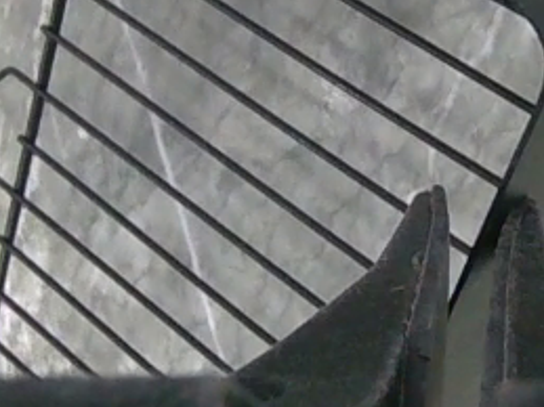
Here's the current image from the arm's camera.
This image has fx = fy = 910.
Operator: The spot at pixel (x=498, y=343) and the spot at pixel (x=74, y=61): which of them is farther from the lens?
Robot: The spot at pixel (x=74, y=61) is deeper.
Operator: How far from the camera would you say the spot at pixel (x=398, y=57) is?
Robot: Somewhere near 8.8 inches.
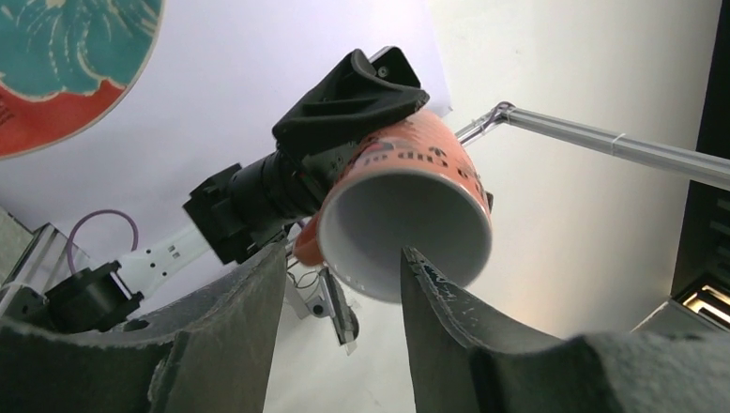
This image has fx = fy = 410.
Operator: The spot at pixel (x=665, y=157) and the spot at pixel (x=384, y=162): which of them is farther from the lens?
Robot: The spot at pixel (x=665, y=157) is deeper.
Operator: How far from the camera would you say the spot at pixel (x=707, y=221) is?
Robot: Somewhere near 84.7 inches.
